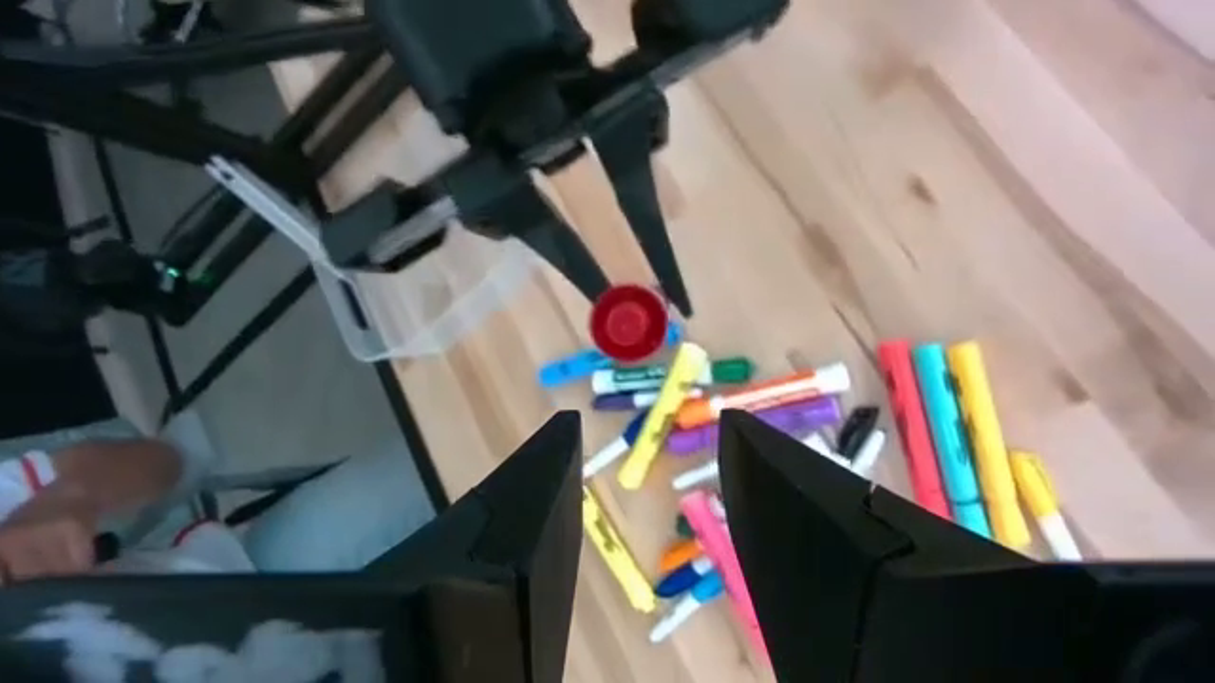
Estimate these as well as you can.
1. Which side of the red marker at [897, 350] needs a block so the red cap at [631, 310] can't slide sideways into it, right or left, from the camera's view?
Left.
2. Approaching the light blue marker at [946, 425] to sweep it over to the red cap at [631, 310]: come at it from the right or left, in camera terms?
Right.
3. When rendering a z-buffer whose values increase with distance from the camera, which has the larger value, the red cap at [631, 310] or the light blue marker at [946, 425]?
The light blue marker.
4. When painting this scene from back to front, would the red cap at [631, 310] be painted after the light blue marker at [946, 425]?
Yes.
5. Which half of the picture would contain the light blue marker at [946, 425], left or right, after a flip that keeps the top and bottom edges where they are?
Left.
